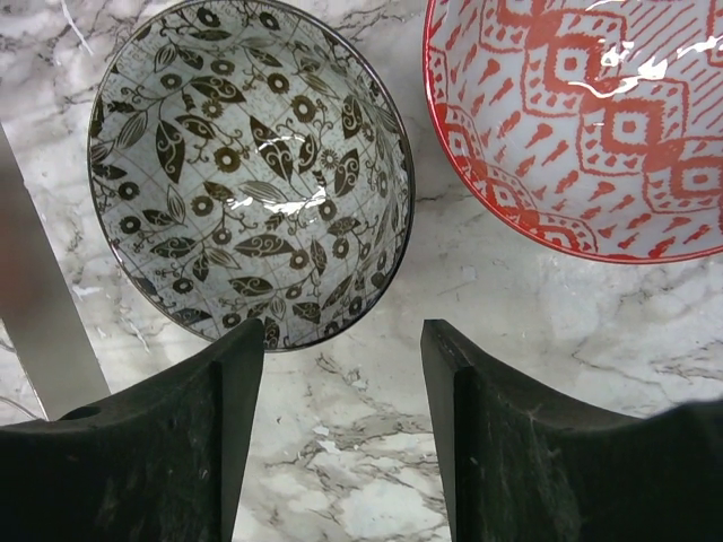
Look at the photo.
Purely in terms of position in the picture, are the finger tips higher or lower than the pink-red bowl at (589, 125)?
In the picture, the finger tips appear lower than the pink-red bowl at (589, 125).

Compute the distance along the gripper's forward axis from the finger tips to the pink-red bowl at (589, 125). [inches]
Close to 2.3 in.

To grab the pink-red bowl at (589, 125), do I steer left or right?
The answer is right.

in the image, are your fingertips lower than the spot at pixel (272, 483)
No.

